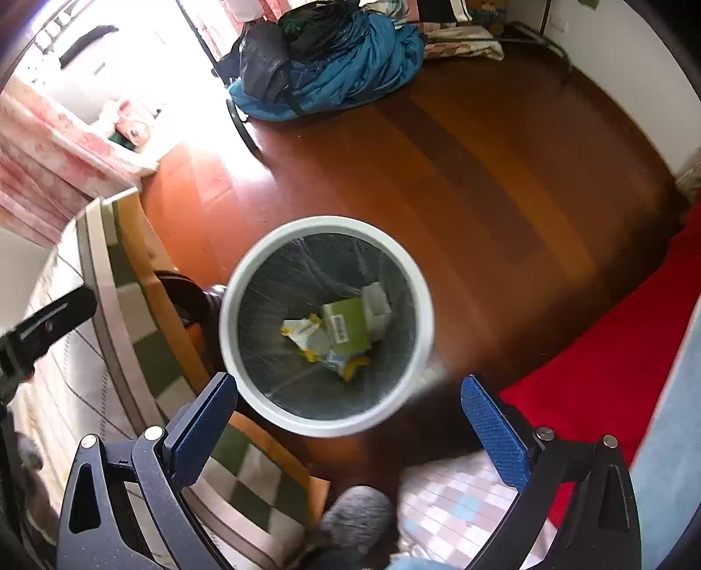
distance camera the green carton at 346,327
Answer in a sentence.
The green carton at 346,327 lies at roughly 41.5 centimetres from the camera.
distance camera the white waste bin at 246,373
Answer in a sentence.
The white waste bin at 246,373 lies at roughly 30.1 centimetres from the camera.
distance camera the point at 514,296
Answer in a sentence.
The point at 514,296 lies at roughly 50.1 centimetres from the camera.
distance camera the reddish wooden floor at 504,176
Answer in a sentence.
The reddish wooden floor at 504,176 lies at roughly 55.4 centimetres from the camera.
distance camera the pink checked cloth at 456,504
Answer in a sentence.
The pink checked cloth at 456,504 lies at roughly 18.5 centimetres from the camera.
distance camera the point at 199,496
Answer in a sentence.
The point at 199,496 lies at roughly 20.0 centimetres from the camera.
